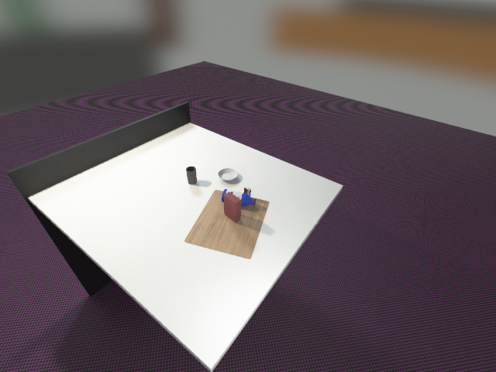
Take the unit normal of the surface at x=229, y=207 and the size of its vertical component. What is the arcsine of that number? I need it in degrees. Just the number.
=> 0
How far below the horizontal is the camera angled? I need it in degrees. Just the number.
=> 39
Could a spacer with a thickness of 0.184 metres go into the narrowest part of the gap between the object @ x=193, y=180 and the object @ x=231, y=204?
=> yes
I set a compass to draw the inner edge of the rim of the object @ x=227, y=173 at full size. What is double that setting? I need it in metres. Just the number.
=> 0.102
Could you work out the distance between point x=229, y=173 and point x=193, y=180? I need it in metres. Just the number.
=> 0.203
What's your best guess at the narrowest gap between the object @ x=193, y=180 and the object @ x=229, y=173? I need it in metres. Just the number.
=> 0.113
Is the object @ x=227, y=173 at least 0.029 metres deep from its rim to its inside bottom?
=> no
